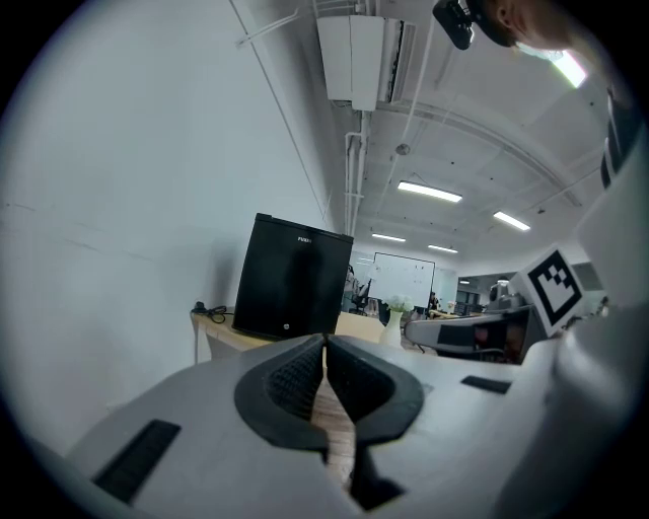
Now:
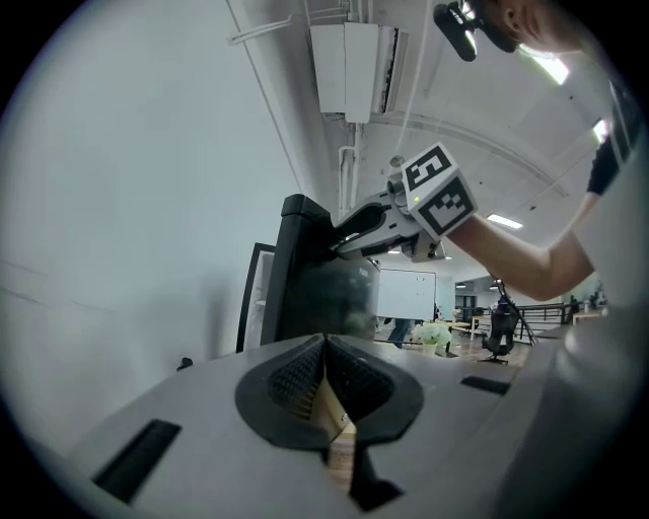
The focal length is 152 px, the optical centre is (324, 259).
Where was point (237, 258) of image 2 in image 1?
[245, 230]
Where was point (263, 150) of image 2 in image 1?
[269, 138]
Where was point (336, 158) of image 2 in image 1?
[343, 143]
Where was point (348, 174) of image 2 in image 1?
[354, 159]
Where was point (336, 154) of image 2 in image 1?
[343, 139]
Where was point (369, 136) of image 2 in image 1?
[378, 122]
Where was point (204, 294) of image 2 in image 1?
[217, 255]
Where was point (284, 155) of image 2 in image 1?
[290, 141]
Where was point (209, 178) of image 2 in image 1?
[224, 165]
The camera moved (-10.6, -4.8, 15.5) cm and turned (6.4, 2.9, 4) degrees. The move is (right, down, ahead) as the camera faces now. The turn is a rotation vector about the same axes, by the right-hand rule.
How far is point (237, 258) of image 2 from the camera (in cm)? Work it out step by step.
In image 1: (245, 230)
Lens distortion: small
With the camera's turn undone = (245, 230) rotated by (-6.4, -2.9, -4) degrees = (235, 253)
Disparity in y = 253 - 258 = -5 px, too small to triangulate
Depth ~ 72.4 cm
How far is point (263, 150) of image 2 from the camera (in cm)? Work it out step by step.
In image 1: (269, 138)
Lens distortion: too large to triangulate
Depth ~ 77.9 cm
